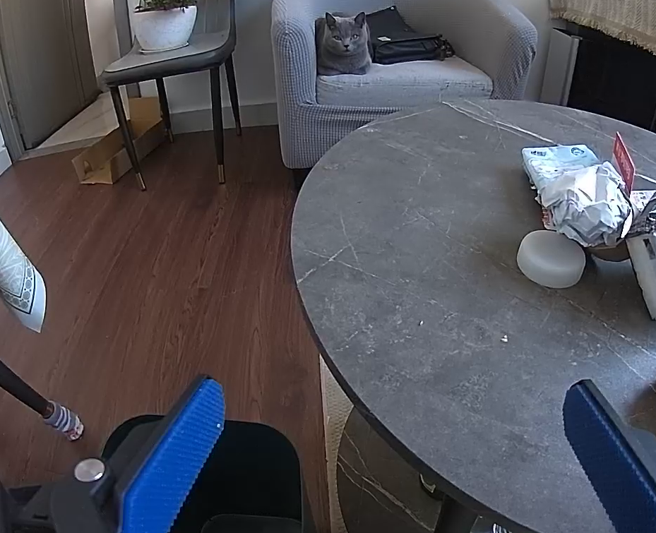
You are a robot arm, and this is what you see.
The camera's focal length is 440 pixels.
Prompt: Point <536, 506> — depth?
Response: 0.125 m

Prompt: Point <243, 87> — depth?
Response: 1.627 m

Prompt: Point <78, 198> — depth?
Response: 1.402 m

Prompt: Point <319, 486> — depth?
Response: 0.631 m

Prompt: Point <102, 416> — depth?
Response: 0.740 m

